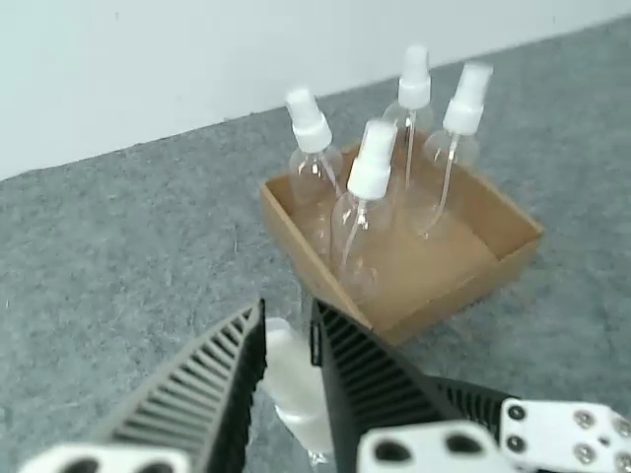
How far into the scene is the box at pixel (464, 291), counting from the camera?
About 29.4 cm.
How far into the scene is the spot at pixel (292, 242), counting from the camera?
About 32.6 cm.
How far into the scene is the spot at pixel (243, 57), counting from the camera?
About 46.8 cm.
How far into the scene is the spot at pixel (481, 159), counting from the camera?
About 40.3 cm.
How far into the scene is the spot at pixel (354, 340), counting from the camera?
About 10.8 cm.
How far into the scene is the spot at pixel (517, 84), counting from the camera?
About 44.8 cm.
